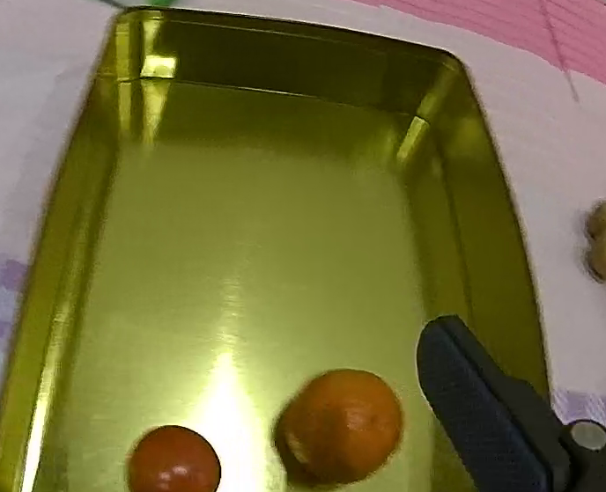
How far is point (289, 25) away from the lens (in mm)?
240

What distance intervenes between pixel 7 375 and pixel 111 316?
0.07 m

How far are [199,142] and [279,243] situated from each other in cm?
6.4

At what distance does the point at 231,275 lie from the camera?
22.0 centimetres

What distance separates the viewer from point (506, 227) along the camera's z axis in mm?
211

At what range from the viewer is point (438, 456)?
0.20 m

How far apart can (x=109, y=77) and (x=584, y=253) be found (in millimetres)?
261

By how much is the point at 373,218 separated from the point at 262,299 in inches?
2.65

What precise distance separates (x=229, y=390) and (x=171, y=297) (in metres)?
0.04

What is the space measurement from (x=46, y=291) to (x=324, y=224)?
0.12 meters

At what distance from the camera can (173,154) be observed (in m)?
0.24

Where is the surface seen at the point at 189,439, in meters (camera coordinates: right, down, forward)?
(-0.033, 0.062, 0.162)

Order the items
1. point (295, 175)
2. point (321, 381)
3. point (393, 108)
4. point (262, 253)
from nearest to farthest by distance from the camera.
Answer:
point (321, 381)
point (262, 253)
point (295, 175)
point (393, 108)

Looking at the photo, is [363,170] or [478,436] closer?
[478,436]

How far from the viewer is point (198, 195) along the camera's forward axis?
0.771 ft

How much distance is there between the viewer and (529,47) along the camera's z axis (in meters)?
0.36

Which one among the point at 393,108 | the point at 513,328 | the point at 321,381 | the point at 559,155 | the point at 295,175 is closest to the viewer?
the point at 321,381

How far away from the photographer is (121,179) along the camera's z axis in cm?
22.9

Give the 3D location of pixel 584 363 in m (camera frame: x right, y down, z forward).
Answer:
(0.140, 0.061, 0.238)

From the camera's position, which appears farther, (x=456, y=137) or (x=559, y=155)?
(x=559, y=155)

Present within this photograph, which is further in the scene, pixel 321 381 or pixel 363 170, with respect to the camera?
pixel 363 170

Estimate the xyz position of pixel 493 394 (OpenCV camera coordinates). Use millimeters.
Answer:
(34, 26, 89)

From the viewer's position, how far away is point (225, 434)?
0.19 metres
